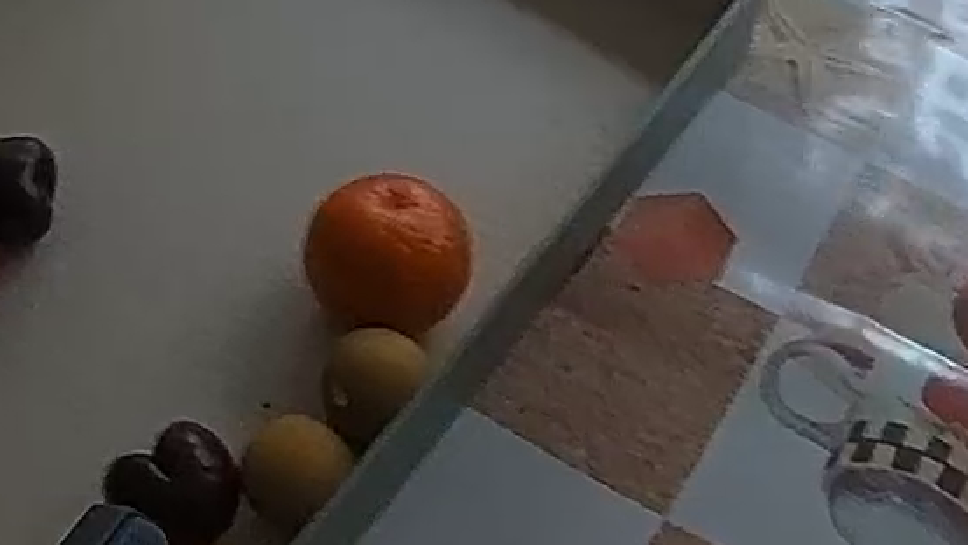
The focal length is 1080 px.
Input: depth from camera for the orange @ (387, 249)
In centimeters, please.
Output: 23.2 cm.
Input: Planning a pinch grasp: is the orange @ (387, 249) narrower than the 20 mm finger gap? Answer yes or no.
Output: No.
